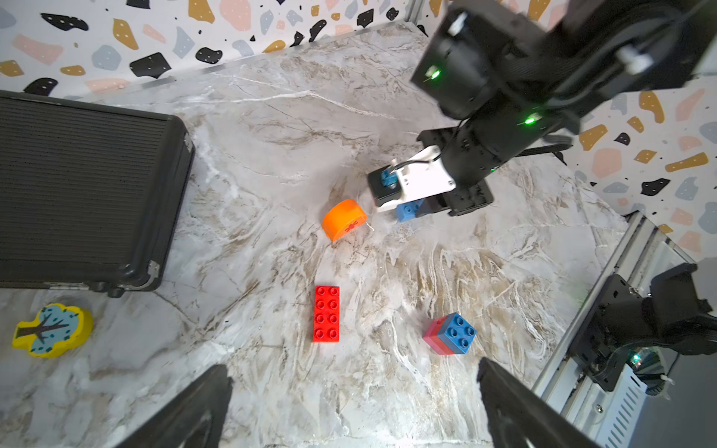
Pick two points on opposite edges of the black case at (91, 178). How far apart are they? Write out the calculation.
Real size ≈ 20.9 cm
Opposite edges: (83, 288), (98, 104)
Apparent size = √((98 - 83)² + (288 - 104)²) = 185 px
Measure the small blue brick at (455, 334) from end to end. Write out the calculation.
Real size ≈ 3.6 cm
Opposite edges: (446, 345), (467, 322)
Apparent size = √((467 - 446)² + (345 - 322)²) = 31 px
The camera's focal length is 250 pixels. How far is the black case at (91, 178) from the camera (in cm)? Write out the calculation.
Distance = focal length · real size / apparent size = 250 · 20.9 / 185 = 28.2 cm
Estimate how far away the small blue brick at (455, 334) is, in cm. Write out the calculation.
Distance = focal length · real size / apparent size = 250 · 3.6 / 31 = 29.0 cm
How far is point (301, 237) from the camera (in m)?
0.368
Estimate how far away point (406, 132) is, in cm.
50.8
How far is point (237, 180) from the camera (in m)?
0.384
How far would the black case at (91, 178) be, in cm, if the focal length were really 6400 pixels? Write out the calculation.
Distance = focal length · real size / apparent size = 6400 · 20.9 / 185 = 723.0 cm
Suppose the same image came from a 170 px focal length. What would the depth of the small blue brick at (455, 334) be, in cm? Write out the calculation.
Distance = focal length · real size / apparent size = 170 · 3.6 / 31 = 19.7 cm
